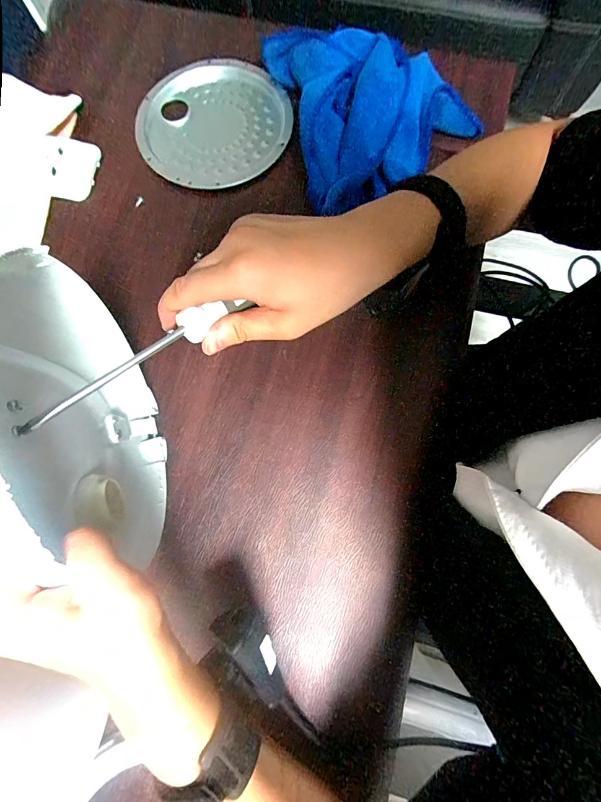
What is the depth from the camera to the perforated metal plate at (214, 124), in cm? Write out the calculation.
Edges: (134, 124), (293, 124)
Physical size across the line of sight ≈ 18.9 cm
Size in pixels = 293 − 134 = 159 px
Focal length ≈ 360 px
Depth = focal length × physical size ÷ size in pixels = 360 × 18.9 ÷ 159 = 42.8 cm
